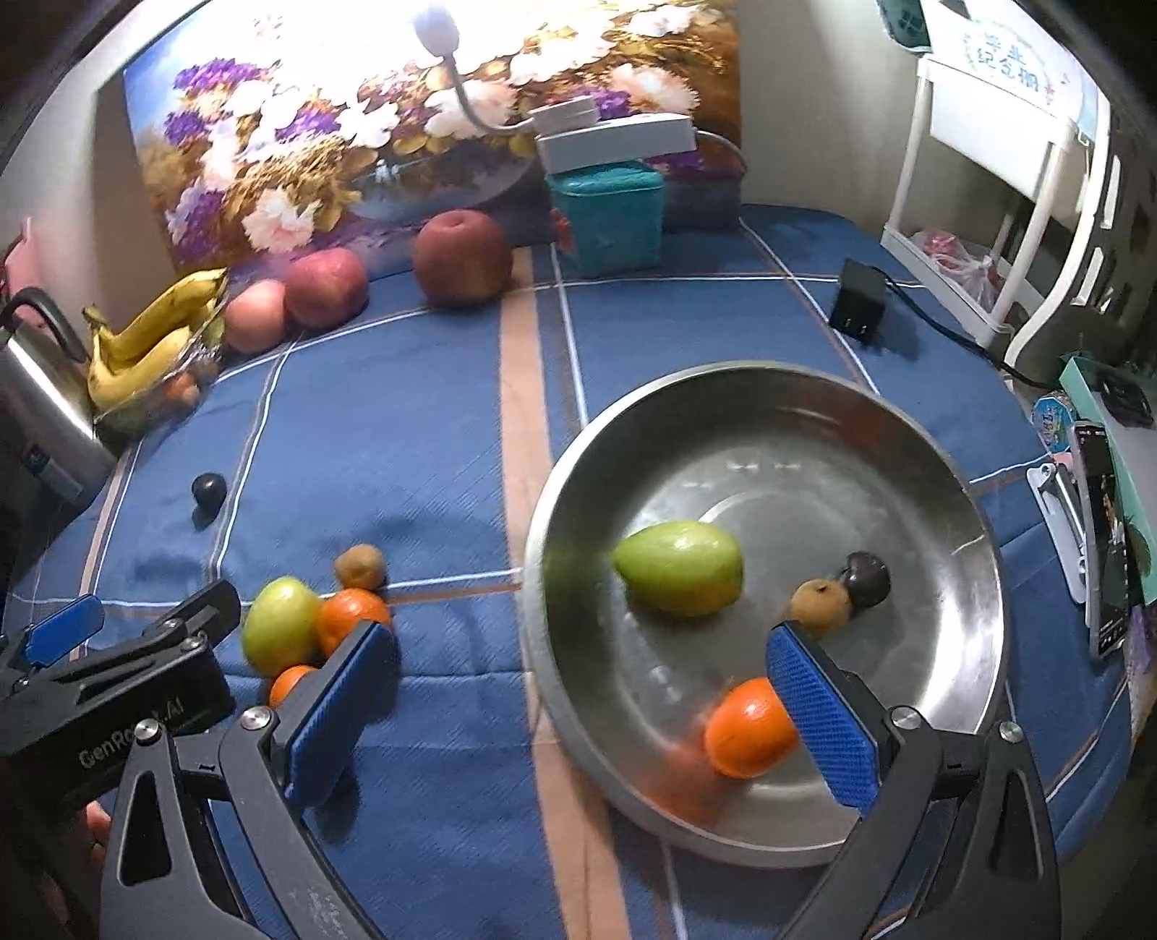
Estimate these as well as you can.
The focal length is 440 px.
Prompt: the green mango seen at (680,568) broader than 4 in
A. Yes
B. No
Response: B. No

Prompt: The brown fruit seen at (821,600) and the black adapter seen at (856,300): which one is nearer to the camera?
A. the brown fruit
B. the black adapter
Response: A. the brown fruit

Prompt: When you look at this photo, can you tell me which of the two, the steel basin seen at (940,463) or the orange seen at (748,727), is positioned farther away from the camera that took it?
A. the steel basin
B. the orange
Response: A. the steel basin

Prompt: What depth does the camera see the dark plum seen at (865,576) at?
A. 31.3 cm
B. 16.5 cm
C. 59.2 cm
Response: B. 16.5 cm

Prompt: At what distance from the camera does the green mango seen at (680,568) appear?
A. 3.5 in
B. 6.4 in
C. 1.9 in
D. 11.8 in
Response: B. 6.4 in

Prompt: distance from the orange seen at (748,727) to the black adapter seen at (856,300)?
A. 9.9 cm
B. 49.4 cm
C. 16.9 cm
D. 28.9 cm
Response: D. 28.9 cm

